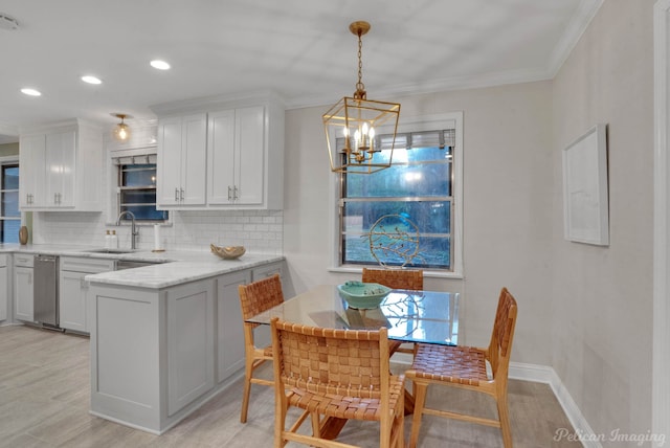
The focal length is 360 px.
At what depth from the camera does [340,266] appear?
3576 millimetres

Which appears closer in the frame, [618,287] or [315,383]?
[315,383]

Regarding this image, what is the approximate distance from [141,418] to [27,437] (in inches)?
25.5

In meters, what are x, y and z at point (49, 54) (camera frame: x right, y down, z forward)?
(-2.15, -1.27, 2.72)

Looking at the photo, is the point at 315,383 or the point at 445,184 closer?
the point at 315,383

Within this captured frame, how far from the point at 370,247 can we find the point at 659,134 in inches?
94.4

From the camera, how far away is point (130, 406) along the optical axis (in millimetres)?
2250

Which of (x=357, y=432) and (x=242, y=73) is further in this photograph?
(x=242, y=73)

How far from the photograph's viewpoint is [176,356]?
2289mm

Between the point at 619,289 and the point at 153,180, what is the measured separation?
184 inches

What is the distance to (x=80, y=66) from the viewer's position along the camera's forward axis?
292 centimetres

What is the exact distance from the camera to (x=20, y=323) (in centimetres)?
429

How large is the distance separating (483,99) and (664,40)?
1.77 m

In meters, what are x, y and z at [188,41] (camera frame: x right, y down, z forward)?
(-1.02, -1.27, 2.51)

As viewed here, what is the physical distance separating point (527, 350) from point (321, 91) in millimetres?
2914

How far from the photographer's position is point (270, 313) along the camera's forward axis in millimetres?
2047

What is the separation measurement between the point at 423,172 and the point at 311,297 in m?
1.68

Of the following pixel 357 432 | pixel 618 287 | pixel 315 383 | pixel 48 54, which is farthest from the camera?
pixel 48 54

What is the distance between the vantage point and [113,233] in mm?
4559

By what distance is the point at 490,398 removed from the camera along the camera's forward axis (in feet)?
8.78

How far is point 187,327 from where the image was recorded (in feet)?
7.86

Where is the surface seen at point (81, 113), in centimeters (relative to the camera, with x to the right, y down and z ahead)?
(-295, -128, 418)

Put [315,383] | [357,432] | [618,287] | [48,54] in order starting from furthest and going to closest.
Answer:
[48,54] > [357,432] > [618,287] > [315,383]
